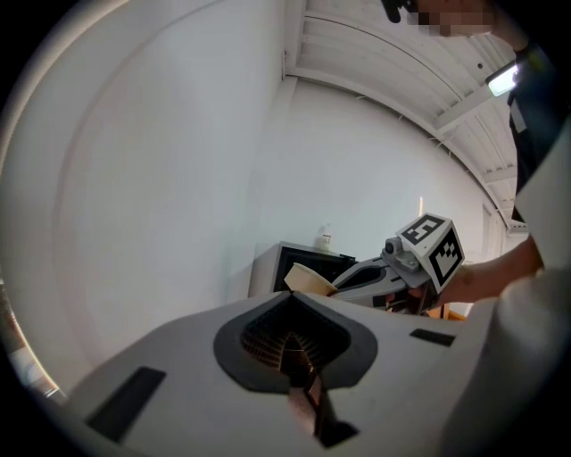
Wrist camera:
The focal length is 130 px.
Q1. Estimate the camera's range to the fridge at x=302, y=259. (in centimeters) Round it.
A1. 72cm

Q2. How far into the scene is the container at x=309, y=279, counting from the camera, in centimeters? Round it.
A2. 20cm

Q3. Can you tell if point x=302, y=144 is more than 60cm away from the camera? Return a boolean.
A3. true

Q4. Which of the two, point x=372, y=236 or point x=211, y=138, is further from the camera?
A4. point x=372, y=236

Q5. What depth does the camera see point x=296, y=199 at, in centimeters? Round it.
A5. 101cm

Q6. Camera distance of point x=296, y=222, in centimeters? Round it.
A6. 101cm

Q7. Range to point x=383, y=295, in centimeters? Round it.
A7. 14cm

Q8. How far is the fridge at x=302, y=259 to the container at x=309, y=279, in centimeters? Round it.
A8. 53cm

